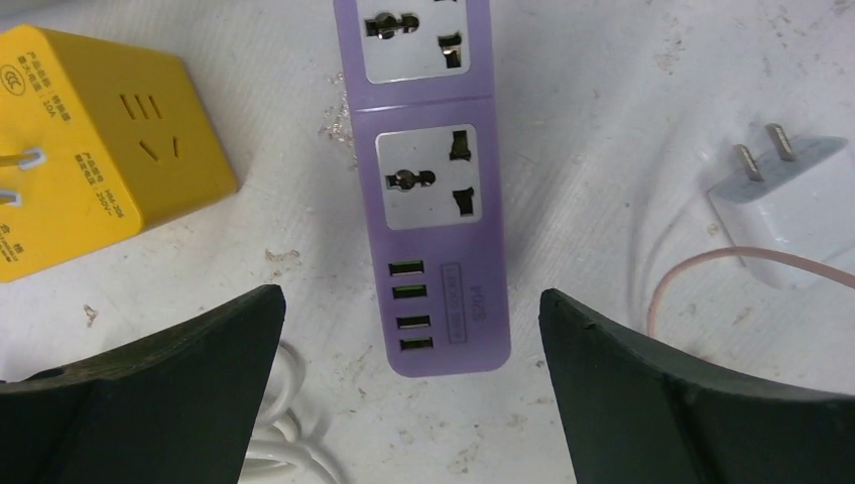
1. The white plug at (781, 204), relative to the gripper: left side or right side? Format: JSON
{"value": "right"}
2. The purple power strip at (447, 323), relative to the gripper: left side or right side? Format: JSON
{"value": "right"}
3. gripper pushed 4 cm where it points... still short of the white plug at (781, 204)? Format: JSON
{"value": false}
